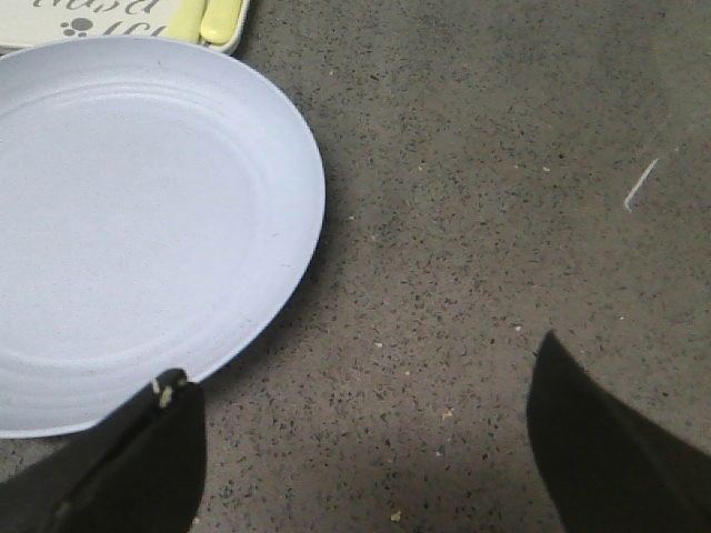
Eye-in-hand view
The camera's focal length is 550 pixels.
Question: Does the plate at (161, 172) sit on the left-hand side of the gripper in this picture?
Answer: yep

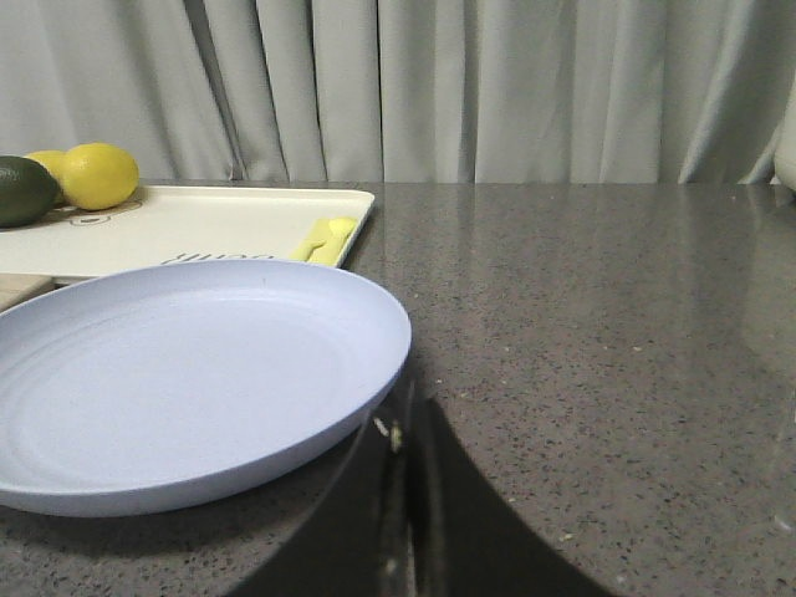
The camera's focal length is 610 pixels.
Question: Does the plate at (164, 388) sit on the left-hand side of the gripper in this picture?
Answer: yep

